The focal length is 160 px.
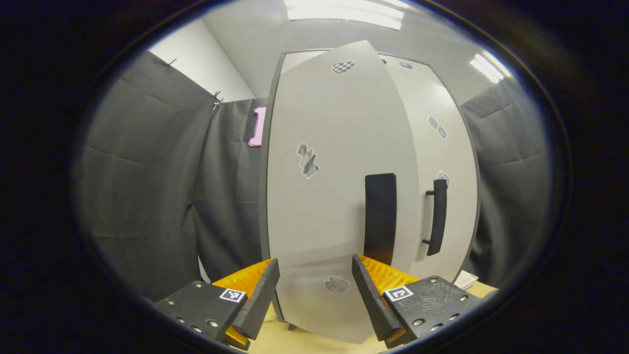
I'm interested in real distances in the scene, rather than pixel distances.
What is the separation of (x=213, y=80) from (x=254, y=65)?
0.892m

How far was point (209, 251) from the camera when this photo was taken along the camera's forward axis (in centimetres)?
73.0

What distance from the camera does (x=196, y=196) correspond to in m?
0.788

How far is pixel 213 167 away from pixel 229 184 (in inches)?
7.35

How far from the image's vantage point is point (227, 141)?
3.031ft

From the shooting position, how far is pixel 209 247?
2.415ft

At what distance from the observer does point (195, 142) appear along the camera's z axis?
2.702ft

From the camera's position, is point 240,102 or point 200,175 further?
point 240,102

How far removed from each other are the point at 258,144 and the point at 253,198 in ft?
1.283

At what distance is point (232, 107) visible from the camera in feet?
3.287

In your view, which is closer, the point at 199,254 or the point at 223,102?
the point at 199,254

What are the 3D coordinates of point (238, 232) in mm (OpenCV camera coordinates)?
(-440, 352, 790)

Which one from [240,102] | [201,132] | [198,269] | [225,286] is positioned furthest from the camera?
[240,102]

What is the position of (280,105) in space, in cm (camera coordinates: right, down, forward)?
(-7.8, -19.6, 32.5)

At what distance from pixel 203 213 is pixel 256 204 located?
0.364 meters

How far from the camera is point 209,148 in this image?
89.0 centimetres

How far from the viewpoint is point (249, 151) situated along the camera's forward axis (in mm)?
922

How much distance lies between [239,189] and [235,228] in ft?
0.871

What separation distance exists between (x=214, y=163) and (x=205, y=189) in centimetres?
19.7

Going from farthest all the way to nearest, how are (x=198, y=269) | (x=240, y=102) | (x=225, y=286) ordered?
(x=240, y=102) → (x=198, y=269) → (x=225, y=286)

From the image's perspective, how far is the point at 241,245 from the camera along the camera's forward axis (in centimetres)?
78.0

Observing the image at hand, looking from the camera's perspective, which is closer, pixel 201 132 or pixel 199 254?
pixel 199 254

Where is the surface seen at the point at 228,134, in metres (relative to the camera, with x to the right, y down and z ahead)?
(-0.592, -0.354, 0.940)
